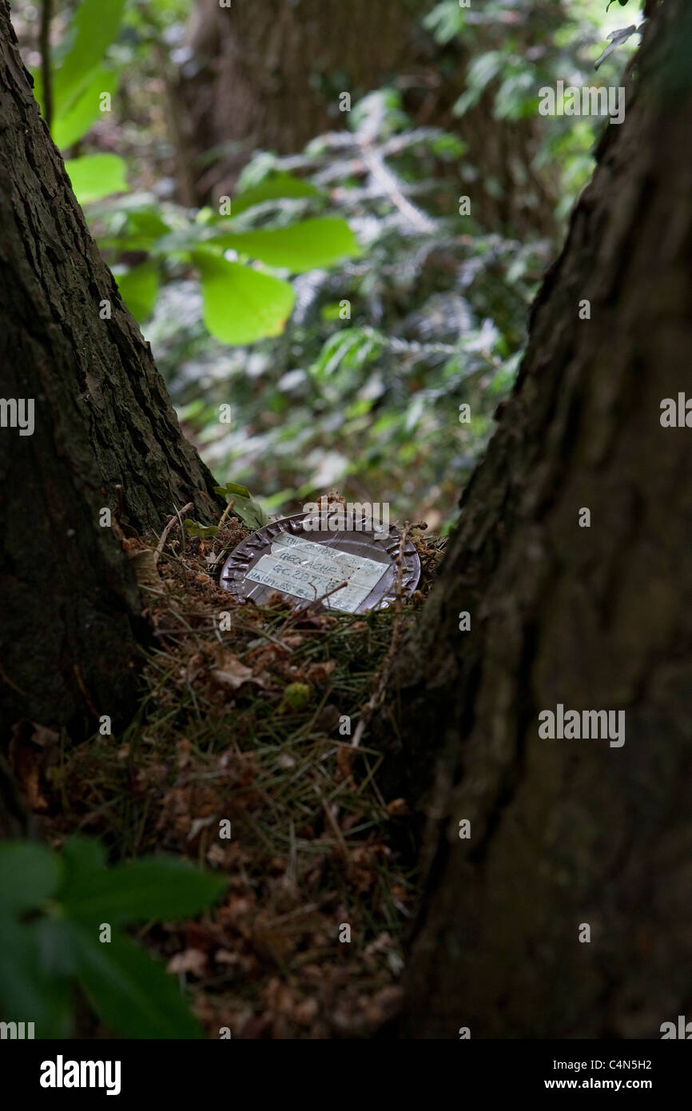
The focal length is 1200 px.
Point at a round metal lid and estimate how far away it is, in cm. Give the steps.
Location: (322, 563)
Endpoints: (224, 563), (420, 563)
Span in pixels = 420 - 224 = 196 px
True span: about 15.3 cm
Distance from the camera = focal length * true span / span in pixels = 1200 * 15.3 / 196 = 93.7 cm
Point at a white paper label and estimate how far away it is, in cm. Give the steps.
Location: (316, 572)
Endpoints: (258, 561), (376, 583)
Span in pixels = sqrt((376 - 258)^2 + (583 - 561)^2) = 120 px
True span: about 9.4 cm
Distance from the camera = focal length * true span / span in pixels = 1200 * 9.4 / 120 = 94.0 cm
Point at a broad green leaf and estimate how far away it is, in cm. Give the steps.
Location: (142, 892)
Endpoints: (61, 902), (224, 882)
Span in pixels = sqrt((224 - 61)^2 + (902 - 882)^2) = 164 px
True span: about 8.2 cm
Distance from the camera = focal length * true span / span in pixels = 1200 * 8.2 / 164 = 60.0 cm
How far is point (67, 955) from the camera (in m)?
0.574
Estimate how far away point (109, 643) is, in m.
0.799
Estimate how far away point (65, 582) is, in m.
0.777
